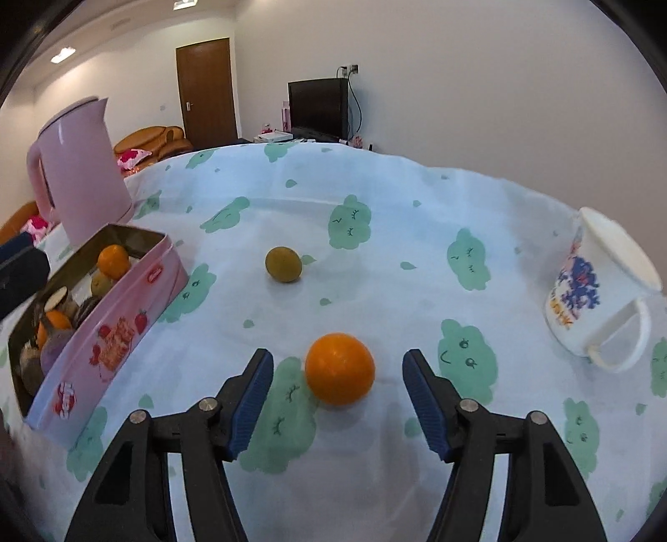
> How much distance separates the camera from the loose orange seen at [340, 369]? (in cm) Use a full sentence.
The camera sees the loose orange seen at [340, 369] at a depth of 11.4 cm.
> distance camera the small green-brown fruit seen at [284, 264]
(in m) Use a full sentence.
The small green-brown fruit seen at [284, 264] has a depth from the camera of 0.189 m.
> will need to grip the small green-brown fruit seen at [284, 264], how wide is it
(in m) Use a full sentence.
To grasp the small green-brown fruit seen at [284, 264], the gripper must open about 0.029 m.
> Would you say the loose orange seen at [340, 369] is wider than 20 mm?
Yes
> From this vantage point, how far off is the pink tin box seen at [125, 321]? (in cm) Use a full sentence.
Along the camera's viewing axis, the pink tin box seen at [125, 321] is 13.9 cm out.
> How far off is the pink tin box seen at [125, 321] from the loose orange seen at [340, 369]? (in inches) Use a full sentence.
Between the loose orange seen at [340, 369] and the pink tin box seen at [125, 321], the distance is 6.2 in.
